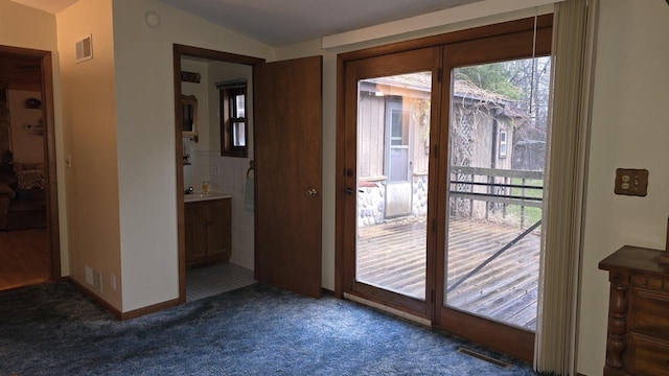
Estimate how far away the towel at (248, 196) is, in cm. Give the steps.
Endpoints: (249, 177), (249, 211)
True span: about 35.2 cm
Apparent span = 211 - 177 = 34 px
Focal length: about 440 px
Depth = focal length * true span / apparent span = 440 * 35.2 / 34 = 455.5 cm
